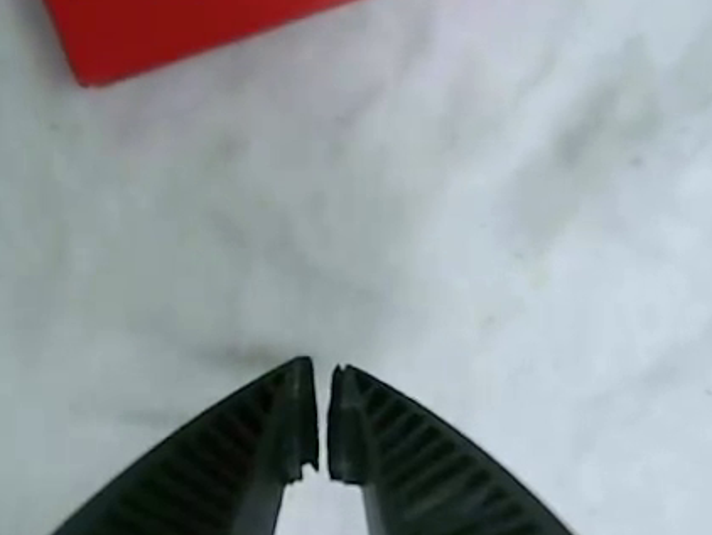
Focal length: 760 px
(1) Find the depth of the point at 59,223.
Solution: Approx. 119 millimeters.
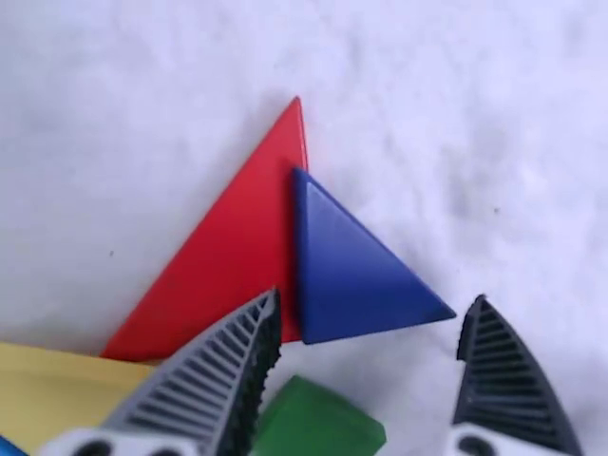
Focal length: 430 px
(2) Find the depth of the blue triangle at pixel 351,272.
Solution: Approx. 116 millimeters.
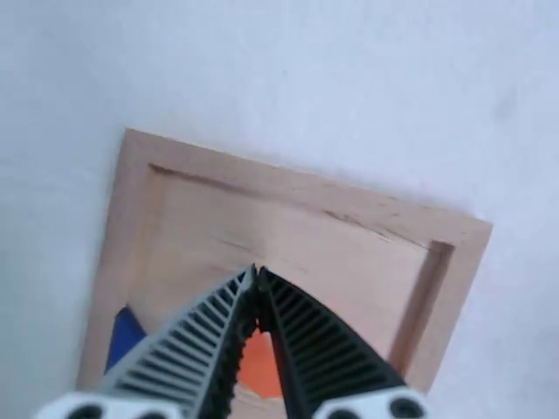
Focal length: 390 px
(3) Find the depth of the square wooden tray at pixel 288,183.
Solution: Approx. 131 millimeters.
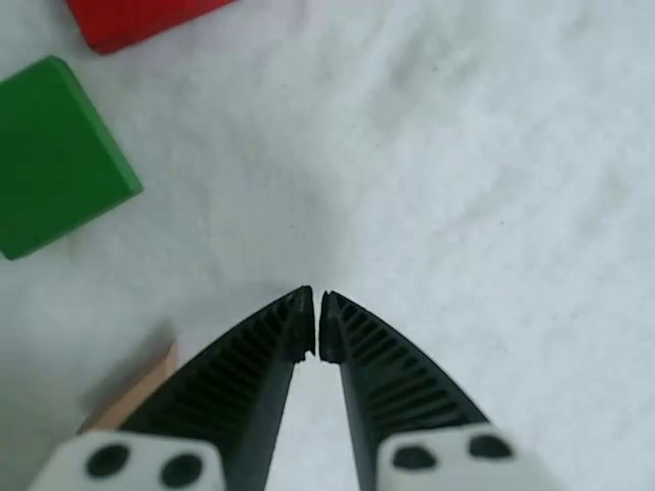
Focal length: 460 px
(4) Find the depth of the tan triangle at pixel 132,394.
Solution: Approx. 114 millimeters.
